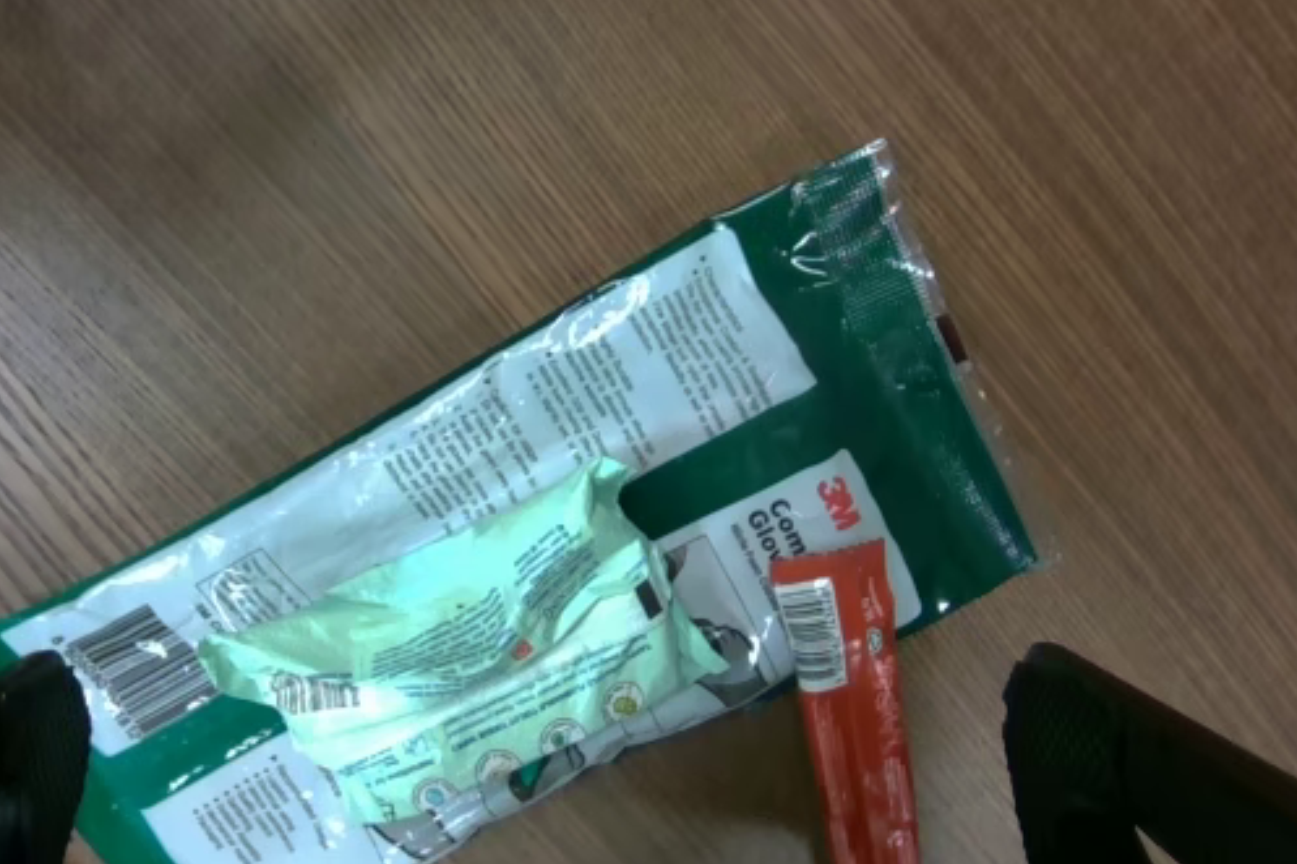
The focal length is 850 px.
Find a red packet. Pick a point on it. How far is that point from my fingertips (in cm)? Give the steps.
Where the fingertips would meet: pixel (558, 702), depth ≈ 9.5 cm
Red packet: pixel (833, 593), depth ≈ 24.1 cm
Ahead = object depth - fingertip depth = 24.1 - 9.5 = 14.6 cm
Right of the fingertips ≈ 7.7 cm
Down from the fingertips ≈ 2.1 cm
Total distance = √(ahead² + right² + down²) = √(14.6² + 7.7² + 2.1²) = 16.6 cm
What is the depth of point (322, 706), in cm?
22.3
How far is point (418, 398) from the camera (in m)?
0.24
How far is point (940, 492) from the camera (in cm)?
24.7
